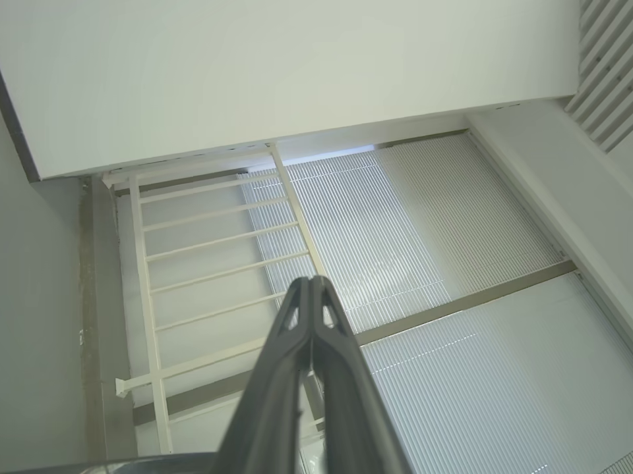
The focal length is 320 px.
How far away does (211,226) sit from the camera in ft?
4.589

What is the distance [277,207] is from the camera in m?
1.467

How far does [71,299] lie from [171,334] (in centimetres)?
36.3

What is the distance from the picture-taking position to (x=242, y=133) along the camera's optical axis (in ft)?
3.545

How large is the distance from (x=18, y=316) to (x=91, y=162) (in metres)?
0.504

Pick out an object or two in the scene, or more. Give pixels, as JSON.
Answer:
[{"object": "white railing", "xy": [207, 243]}]

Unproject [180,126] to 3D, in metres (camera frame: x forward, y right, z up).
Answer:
(1.032, -0.446, 0.361)

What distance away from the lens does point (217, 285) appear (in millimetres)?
1317

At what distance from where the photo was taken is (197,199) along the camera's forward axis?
143.9 centimetres

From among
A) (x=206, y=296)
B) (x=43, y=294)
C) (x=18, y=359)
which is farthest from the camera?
(x=206, y=296)

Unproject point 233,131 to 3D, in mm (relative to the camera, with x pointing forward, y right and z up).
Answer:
(1073, -283, 355)

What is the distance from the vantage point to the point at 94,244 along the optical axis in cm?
118.0

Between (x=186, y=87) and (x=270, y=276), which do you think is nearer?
(x=186, y=87)

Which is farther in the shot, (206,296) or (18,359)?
(206,296)

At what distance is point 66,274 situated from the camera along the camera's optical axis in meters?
1.110

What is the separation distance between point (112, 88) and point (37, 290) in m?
0.650

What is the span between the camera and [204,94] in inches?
39.40

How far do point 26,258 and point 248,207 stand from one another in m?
0.783
